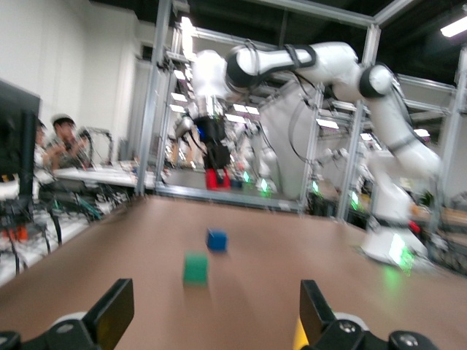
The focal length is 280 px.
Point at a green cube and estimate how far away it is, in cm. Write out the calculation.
Position in the image: (195, 273)
Opposite edges: (195, 283), (196, 253)
Size in pixels = √((196 - 195)² + (283 - 253)²) = 30 px
True size ≈ 6.5 cm
Distance from the camera = focal length × true size / size in pixels = 280 × 6.5 / 30 = 60.7 cm
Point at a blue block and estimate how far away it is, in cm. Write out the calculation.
Position in the image: (216, 240)
Opposite edges: (206, 239), (226, 241)
Size in pixels = √((226 - 206)² + (241 - 239)²) = 20 px
True size ≈ 5.9 cm
Distance from the camera = focal length × true size / size in pixels = 280 × 5.9 / 20 = 82.6 cm
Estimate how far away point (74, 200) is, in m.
1.02
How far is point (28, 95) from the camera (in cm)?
106.9
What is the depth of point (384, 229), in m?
0.99
